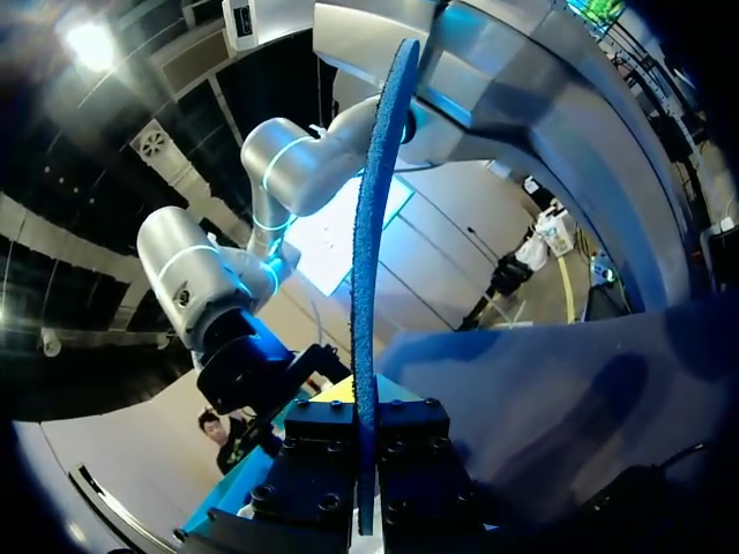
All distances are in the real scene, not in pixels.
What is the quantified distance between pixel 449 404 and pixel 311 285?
2.024 metres

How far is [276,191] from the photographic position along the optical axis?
36.5cm

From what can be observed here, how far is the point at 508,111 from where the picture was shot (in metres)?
0.258

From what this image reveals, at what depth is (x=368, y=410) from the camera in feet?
0.251

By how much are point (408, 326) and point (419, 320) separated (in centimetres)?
12.0

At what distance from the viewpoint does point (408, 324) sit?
2.209 meters

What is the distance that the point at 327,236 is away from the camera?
1.771m

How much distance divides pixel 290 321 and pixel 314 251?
831 millimetres

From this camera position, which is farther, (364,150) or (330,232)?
(330,232)

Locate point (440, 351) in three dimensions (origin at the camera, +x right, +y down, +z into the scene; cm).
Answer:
(16.9, 16.0, 53.6)

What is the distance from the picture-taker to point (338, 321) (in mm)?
2235

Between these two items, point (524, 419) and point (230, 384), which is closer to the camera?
point (230, 384)

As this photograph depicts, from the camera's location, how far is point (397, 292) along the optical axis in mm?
2206

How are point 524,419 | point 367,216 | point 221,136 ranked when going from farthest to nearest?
point 221,136 → point 524,419 → point 367,216

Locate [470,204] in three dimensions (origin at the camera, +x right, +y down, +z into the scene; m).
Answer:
(1.072, -0.813, 2.298)

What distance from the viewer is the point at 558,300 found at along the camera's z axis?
50.41 inches

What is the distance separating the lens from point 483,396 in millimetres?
288

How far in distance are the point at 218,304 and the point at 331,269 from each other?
5.427 ft

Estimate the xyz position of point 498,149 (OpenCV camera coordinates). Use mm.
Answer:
(270, -276, 398)

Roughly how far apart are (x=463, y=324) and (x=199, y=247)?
2325 millimetres

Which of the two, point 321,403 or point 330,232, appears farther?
point 330,232

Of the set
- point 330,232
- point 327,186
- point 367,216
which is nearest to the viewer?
point 367,216

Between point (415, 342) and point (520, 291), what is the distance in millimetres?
1646
